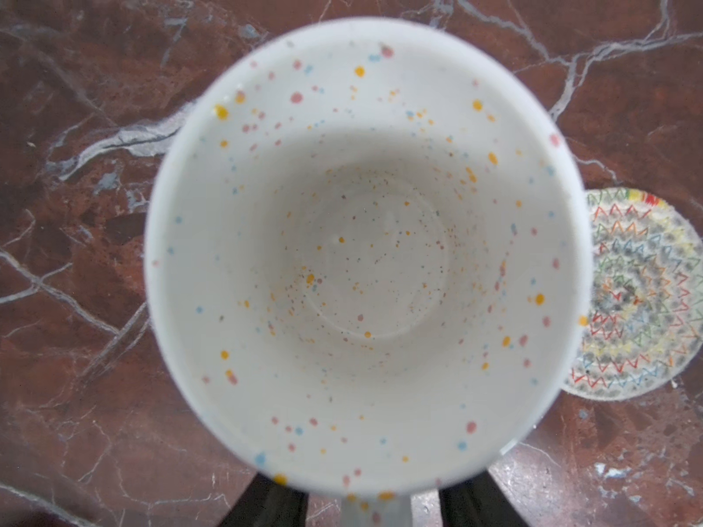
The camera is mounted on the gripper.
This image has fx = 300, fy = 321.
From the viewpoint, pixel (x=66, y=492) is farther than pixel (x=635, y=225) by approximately 1.6 in.
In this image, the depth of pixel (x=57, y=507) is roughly 7.2 in.
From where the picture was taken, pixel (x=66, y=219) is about 7.0 in away.
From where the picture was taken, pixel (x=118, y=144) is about 6.8 in away.
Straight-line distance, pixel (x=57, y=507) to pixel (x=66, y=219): 6.0 in.
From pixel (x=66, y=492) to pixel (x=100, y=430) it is 1.6 in.
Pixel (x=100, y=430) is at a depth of 7.1 in.
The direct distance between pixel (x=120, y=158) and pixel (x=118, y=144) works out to 0.3 in.
